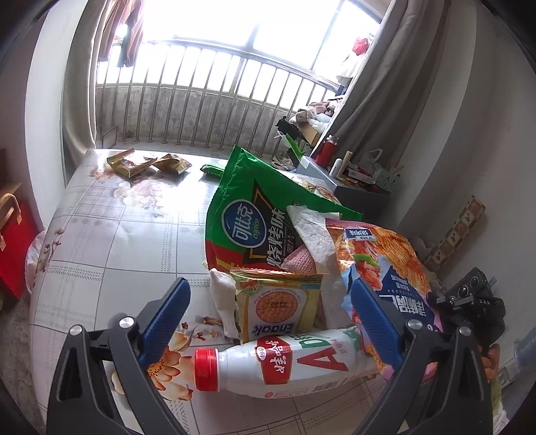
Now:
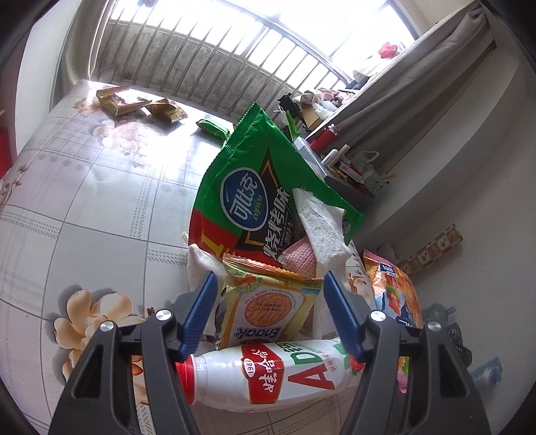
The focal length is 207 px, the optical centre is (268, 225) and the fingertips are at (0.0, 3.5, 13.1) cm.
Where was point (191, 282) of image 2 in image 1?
[214, 298]
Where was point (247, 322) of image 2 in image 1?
[260, 319]
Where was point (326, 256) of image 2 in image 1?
[323, 256]
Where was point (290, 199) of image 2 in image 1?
[286, 216]
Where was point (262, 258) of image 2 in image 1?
[265, 266]
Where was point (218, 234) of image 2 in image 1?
[228, 255]
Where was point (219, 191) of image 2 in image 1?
[221, 222]
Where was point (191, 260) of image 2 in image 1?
[212, 281]
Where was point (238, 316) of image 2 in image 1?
[251, 315]
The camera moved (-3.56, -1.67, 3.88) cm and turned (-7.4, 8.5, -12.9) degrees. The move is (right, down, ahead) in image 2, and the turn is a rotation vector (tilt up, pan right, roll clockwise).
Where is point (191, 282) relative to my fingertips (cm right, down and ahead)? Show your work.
In image 1: (214, 298)
Lens distortion: small
Corrected for the turn = (214, 298) rotated by (7.4, -8.5, 12.9) degrees = (170, 255)
Disparity in y = 255 - 282 = -27 px
Pixels from centre = 255 - 225 = 30 px
Depth = (focal length * move down - pixels from centre * move ahead) / disparity = (207 * (-1.67) - 30 * 3.88) / (-27) = (-345.69 - 116.4) / (-27) = -462.09 / (-27) = 17.1 cm
Right of the camera ~ -6.9 cm
Down from the camera ~ 5.2 cm
Offset = (right, down, depth) - fingertips = (-6.9, 5.2, 17.1) - (0.0, 3.5, 13.1) = (-6.9, 1.7, 4.0) cm
Between the fingers? no
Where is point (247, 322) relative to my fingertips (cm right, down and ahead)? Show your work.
In image 1: (260, 319)
Lens distortion: small
Corrected for the turn = (260, 319) rotated by (7.4, -8.5, 12.9) degrees = (213, 283)
Disparity in y = 283 - 322 = -39 px
Pixels from centre = 283 - 225 = 58 px
Depth = (focal length * move down - pixels from centre * move ahead) / disparity = (207 * (-1.67) - 58 * 3.88) / (-39) = (-345.69 - 225.04) / (-39) = -570.73 / (-39) = 14.6 cm
Right of the camera ~ -1.6 cm
Down from the camera ~ 7.4 cm
Offset = (right, down, depth) - fingertips = (-1.6, 7.4, 14.6) - (0.0, 3.5, 13.1) = (-1.6, 3.9, 1.5) cm
Between the fingers? no
